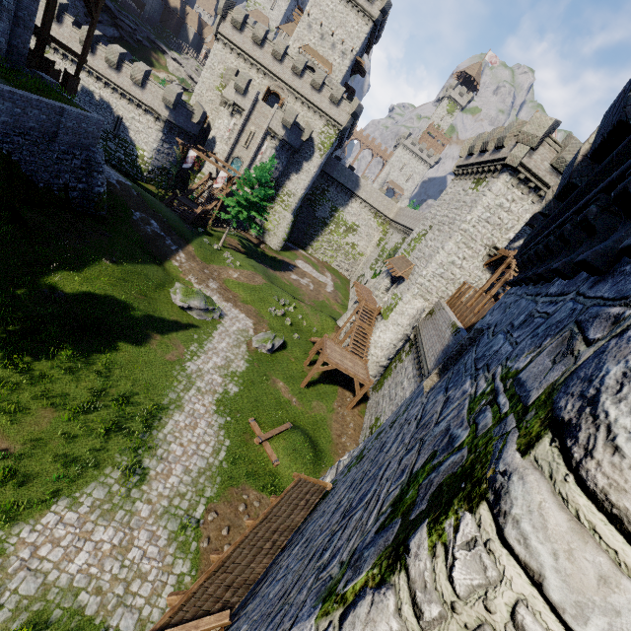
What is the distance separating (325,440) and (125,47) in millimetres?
83149

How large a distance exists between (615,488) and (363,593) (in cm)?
153

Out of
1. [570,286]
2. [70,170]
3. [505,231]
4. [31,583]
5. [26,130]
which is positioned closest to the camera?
[570,286]

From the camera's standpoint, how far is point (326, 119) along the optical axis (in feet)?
144

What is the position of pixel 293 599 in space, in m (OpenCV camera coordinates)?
(-0.22, 2.79, 3.09)

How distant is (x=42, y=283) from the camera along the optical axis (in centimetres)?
1595

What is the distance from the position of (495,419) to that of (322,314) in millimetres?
33137

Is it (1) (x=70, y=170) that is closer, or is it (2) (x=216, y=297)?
(1) (x=70, y=170)

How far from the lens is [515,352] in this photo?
3.09 meters

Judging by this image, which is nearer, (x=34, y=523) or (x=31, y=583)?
(x=31, y=583)

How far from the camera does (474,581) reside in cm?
142

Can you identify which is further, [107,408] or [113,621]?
[107,408]

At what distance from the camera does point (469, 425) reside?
254 cm

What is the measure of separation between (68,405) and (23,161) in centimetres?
1394

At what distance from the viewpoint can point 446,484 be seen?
79.7 inches

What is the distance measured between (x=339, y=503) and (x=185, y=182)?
164 ft

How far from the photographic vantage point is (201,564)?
1095 cm

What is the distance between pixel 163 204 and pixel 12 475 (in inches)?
1121

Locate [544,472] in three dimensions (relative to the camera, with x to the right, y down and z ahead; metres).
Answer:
(1.01, 0.69, 1.39)

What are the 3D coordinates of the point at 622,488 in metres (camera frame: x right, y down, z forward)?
(1.13, 0.64, 1.16)

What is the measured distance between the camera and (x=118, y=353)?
16281mm

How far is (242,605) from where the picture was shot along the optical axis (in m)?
6.08

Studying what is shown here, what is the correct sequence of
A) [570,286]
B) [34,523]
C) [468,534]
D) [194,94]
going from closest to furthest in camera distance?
1. [468,534]
2. [570,286]
3. [34,523]
4. [194,94]
